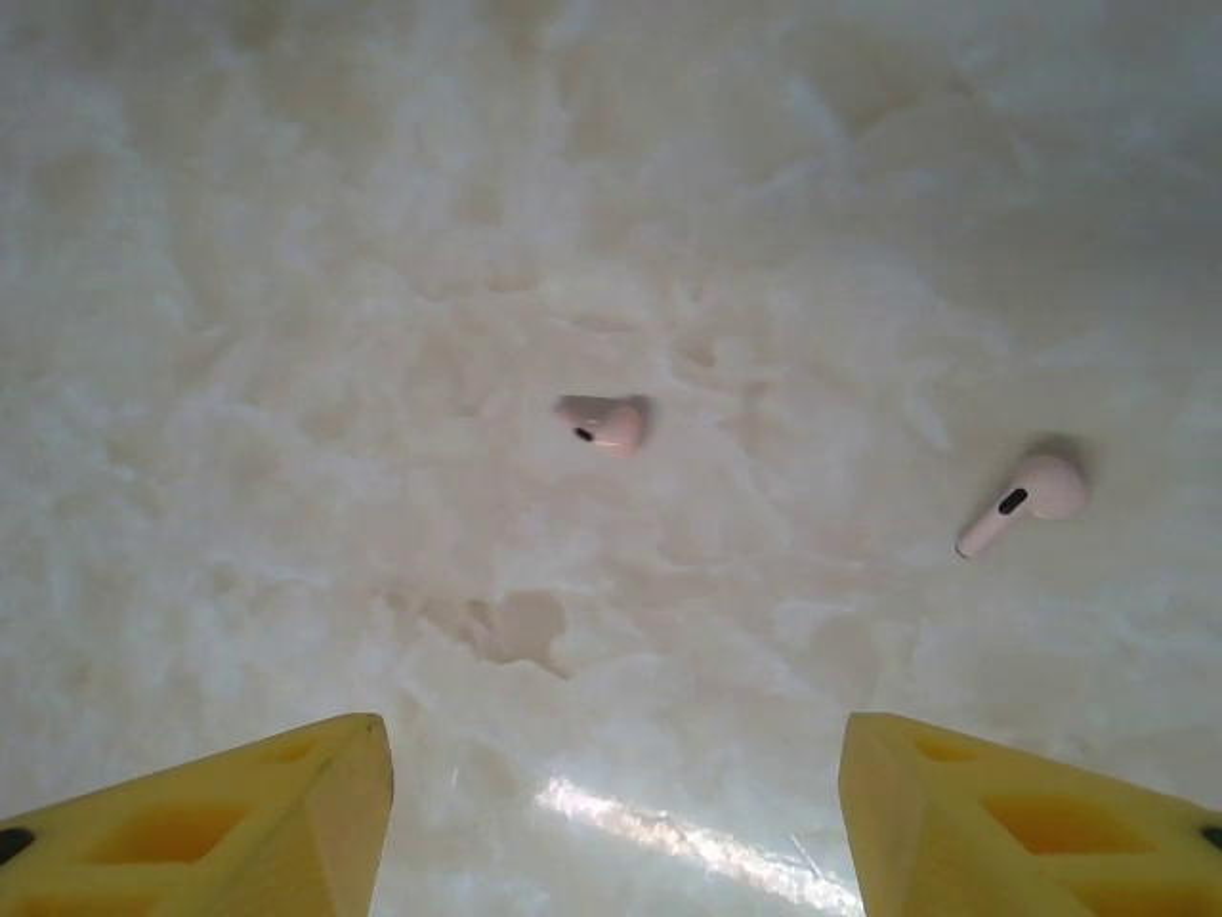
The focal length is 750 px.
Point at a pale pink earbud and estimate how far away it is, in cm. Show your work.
Pixel: (613, 425)
Edge pixels: (567, 425), (645, 428)
Size in the image = sqrt((645 - 567)**2 + (428 - 425)**2) = 78 px
Physical size ~ 2.4 cm
Distance = focal length * physical size / size in the image = 750 * 2.4 / 78 = 23.1 cm
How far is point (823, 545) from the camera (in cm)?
21.1
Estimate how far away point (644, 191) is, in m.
0.24
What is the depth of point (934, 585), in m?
0.20
